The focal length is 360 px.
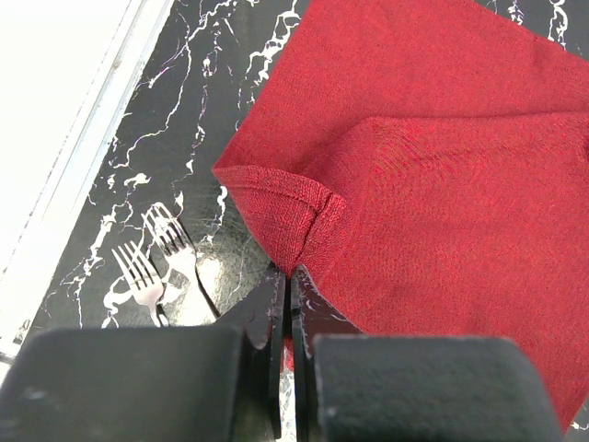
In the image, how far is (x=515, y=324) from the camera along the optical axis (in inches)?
13.60

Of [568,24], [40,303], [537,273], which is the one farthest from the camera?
[568,24]

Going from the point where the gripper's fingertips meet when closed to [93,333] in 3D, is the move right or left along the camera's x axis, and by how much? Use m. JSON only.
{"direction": "left", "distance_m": 0.017}

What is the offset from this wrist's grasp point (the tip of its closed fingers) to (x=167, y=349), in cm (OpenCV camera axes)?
(-1.0, -0.7, -11.5)

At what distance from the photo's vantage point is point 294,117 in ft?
1.15

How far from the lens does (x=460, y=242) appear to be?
350mm

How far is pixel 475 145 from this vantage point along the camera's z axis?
362 mm

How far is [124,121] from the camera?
1.102 feet

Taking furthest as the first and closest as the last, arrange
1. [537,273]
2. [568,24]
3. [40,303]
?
[568,24] → [537,273] → [40,303]

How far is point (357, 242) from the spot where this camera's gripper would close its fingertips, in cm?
19.8

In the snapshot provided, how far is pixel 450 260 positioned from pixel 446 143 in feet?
0.38

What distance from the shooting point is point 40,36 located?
1.034ft

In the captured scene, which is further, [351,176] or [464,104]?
[464,104]

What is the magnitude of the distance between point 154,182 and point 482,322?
1.111 feet

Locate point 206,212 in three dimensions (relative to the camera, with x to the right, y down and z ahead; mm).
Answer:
(-83, -11, 333)

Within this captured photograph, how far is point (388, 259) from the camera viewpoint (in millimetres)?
342

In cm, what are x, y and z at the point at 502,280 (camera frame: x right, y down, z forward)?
(20.4, 5.5, 35.0)

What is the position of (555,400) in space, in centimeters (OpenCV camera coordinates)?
(2.2, 1.5, 3.1)

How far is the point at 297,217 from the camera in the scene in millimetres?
153

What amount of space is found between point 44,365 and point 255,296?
74mm

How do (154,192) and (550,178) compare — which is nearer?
(154,192)

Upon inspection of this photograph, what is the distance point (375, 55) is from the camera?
1.194 ft

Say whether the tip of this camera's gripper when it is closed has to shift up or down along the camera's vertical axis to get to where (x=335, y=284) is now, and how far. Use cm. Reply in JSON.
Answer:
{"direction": "down", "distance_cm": 3.6}

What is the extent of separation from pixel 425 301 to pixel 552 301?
0.430 feet

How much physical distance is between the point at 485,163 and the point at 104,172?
0.37 metres

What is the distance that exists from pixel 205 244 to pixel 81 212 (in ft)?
0.38

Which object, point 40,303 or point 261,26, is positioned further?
point 261,26
